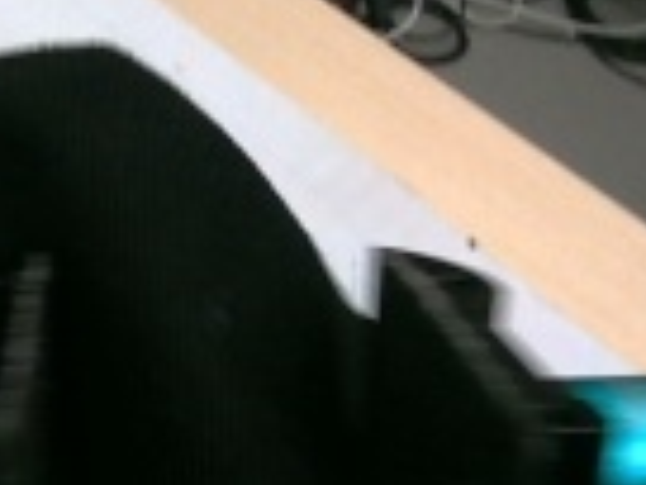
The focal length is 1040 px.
With the spot at pixel (524, 416) as zero, what's the depth of the spot at pixel (154, 59)?
A: 0.444 m
B: 0.280 m
B
Measure the spot at pixel (596, 363) to the spot at pixel (311, 45), straight line.
A: 0.326 m
B: 0.163 m
C: 0.230 m
B
depth from camera for the spot at pixel (311, 45)
A: 0.051 m
B: 0.406 m
C: 0.203 m
D: 0.102 m
B
Give me the direct distance from the spot at pixel (467, 454) to the spot at pixel (406, 378). Measure in m.
0.014 m
